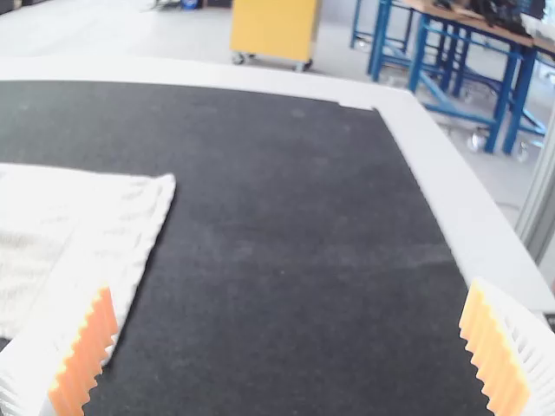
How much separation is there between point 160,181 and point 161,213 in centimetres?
7.0

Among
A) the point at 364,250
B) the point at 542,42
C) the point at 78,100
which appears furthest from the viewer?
the point at 542,42

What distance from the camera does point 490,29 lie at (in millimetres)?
2499

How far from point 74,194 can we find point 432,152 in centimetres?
54.5

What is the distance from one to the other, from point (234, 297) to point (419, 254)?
20.3 cm

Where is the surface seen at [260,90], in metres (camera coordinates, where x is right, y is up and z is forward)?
(-0.045, 0.244, 0.886)

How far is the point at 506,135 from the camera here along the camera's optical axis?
3.054 m

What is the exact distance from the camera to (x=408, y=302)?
409mm

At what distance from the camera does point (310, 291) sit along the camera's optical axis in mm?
405

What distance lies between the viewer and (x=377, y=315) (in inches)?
15.32

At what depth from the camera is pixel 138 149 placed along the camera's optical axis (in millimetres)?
600

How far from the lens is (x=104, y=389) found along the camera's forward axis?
0.284 meters

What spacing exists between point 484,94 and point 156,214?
4562mm

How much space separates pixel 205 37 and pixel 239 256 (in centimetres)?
487.8

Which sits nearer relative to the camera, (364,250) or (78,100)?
(364,250)

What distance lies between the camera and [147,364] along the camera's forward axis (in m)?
0.311

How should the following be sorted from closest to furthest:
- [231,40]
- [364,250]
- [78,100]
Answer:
[364,250] < [78,100] < [231,40]

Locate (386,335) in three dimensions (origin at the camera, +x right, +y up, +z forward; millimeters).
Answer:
(82, -95, 369)

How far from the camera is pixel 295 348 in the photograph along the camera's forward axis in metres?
0.346

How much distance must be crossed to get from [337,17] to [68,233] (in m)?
6.860

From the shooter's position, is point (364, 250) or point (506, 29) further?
point (506, 29)

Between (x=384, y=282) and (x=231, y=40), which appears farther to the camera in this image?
(x=231, y=40)

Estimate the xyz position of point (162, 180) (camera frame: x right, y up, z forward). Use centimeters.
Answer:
(-13.8, 4.3, 53.0)
